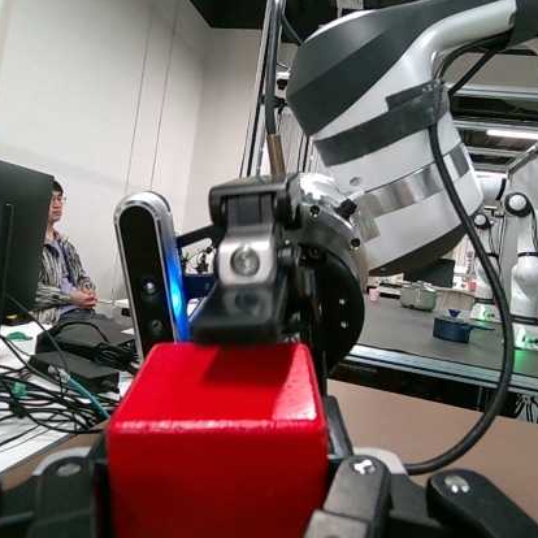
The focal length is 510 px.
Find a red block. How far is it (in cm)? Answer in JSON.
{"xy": [217, 441], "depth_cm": 10.5}
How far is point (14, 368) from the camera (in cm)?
93.6
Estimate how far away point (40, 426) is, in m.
0.77
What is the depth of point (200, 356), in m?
0.14
